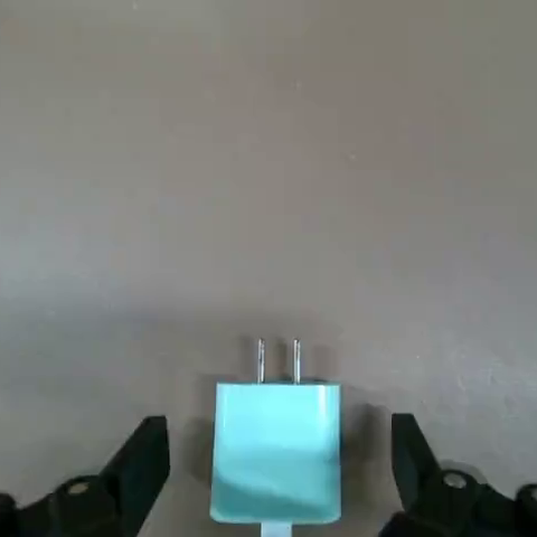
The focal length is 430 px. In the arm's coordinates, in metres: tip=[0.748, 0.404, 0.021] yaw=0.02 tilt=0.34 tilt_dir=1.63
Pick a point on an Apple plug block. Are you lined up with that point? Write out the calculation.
Apple plug block: at (278, 458)
Going straight down, the gripper lands at: (283, 422)
Gap right in the image ≈ 0.000 m
Gap up in the image ≈ -0.010 m
Image right, in the arm's axes = (cos(yaw), sin(yaw)) = (cos(0.02), sin(0.02)) = (1.000, 0.020)
Image up, in the arm's axes = (-sin(yaw), cos(yaw)) = (-0.020, 1.000)
Move = gap right × image right + gap up × image up = 0.000 × (1.000, 0.020) + (-0.010) × (-0.020, 1.000) = (0.000, -0.010) m
Goal = tip + move = (0.748, 0.404) + (0.000, -0.010) = (0.748, 0.394) m
Length of the move = √(0.000² + (-0.010)²) = 0.010 m
Lined up (within 0.02 m)? 0.010 < 0.02, so yes
